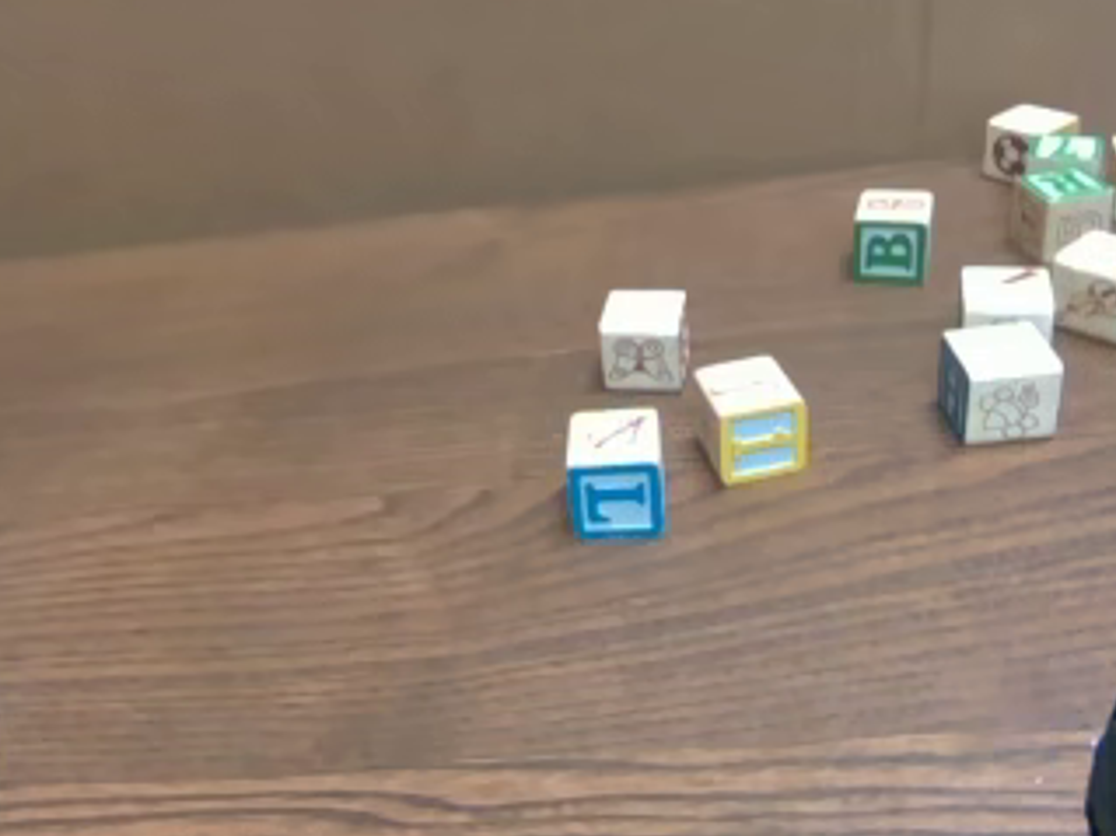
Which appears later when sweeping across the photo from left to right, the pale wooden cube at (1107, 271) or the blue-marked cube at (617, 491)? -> The pale wooden cube.
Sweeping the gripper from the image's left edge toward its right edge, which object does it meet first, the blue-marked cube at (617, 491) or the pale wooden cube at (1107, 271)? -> The blue-marked cube.
